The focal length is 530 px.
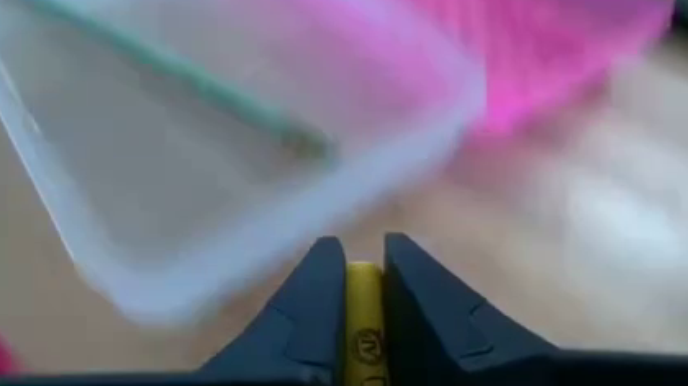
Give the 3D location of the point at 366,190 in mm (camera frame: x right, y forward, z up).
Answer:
(8, 196, 1)

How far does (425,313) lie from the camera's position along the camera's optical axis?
0.072 m

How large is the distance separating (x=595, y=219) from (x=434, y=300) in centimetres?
15.3

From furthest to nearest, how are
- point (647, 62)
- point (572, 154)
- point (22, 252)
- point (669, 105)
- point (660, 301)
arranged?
point (647, 62) → point (669, 105) → point (572, 154) → point (660, 301) → point (22, 252)

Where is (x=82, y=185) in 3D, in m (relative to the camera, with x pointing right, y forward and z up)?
(-0.088, 0.174, 0.002)

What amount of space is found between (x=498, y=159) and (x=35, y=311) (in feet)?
0.567

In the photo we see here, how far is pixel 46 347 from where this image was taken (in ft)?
0.457

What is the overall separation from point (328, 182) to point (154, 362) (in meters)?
0.084

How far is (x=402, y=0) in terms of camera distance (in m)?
0.284

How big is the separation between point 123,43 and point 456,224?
6.16 inches

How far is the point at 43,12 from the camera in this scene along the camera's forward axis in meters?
0.226

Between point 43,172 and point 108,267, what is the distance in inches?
1.85

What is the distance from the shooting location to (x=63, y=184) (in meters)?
0.173

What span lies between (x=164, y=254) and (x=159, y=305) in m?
0.017

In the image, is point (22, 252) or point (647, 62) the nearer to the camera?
point (22, 252)

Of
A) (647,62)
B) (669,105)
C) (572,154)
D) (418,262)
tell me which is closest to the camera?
(418,262)

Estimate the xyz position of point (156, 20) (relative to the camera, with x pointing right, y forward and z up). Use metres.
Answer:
(-0.086, 0.236, 0.079)

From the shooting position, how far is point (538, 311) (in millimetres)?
176

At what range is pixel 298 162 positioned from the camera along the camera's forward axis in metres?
0.197

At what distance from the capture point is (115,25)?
228 mm

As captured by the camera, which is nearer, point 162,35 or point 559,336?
point 559,336

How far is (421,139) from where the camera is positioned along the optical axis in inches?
8.46
